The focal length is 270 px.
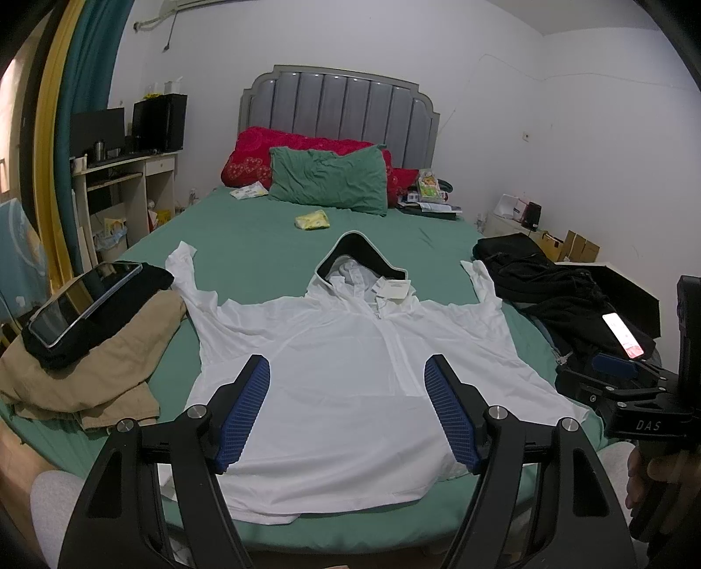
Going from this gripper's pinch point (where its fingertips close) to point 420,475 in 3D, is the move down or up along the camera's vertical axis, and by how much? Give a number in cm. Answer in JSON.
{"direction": "down", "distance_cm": 17.0}

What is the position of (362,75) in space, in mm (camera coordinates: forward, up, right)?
(1509, 1526, 105)

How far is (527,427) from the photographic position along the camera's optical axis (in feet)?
0.217

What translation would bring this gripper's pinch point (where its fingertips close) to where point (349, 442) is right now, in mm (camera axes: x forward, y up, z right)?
(158, -154, 3)

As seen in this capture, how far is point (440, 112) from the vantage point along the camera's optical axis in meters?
1.721

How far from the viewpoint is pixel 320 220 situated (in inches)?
38.63

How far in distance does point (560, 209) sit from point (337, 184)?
211.3cm

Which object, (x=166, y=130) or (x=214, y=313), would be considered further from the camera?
(x=166, y=130)

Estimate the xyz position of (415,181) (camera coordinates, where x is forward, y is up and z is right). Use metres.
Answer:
(1.517, 0.638, 0.412)

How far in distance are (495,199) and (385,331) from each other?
227.7 centimetres

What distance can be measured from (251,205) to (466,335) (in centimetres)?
105.9

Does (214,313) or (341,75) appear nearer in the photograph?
(214,313)

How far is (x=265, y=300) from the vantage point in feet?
1.768

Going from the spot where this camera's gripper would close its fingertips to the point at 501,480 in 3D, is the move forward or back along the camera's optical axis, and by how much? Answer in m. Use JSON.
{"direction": "back", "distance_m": 0.084}

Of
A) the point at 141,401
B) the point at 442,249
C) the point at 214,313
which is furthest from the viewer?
the point at 442,249

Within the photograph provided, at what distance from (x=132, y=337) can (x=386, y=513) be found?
41.7 cm

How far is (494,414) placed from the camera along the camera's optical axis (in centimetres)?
7.0

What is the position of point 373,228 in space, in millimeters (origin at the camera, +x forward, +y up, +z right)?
(1073, 234, 105)

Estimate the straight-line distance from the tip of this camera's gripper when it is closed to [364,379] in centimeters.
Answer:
28.5

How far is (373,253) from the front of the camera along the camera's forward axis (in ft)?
2.143

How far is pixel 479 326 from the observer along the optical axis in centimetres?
55.2

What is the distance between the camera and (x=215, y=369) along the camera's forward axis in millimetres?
355

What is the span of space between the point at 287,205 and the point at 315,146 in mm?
544

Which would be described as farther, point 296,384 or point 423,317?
point 423,317

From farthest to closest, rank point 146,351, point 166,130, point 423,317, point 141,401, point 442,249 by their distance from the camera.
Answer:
point 166,130 > point 442,249 > point 423,317 > point 146,351 > point 141,401

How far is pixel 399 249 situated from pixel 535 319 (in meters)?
0.495

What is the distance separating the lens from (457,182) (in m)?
2.051
